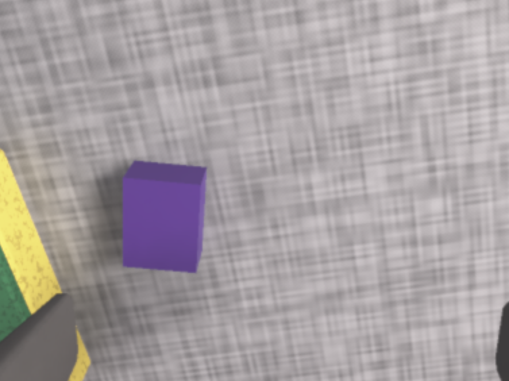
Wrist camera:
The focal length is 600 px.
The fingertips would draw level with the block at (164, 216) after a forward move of 6.7 centimetres.
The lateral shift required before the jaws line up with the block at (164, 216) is 4.1 centimetres to the left.
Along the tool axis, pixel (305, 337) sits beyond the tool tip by 8.5 centimetres.
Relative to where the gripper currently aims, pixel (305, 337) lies 0.7 centimetres to the right and 6.2 centimetres down.
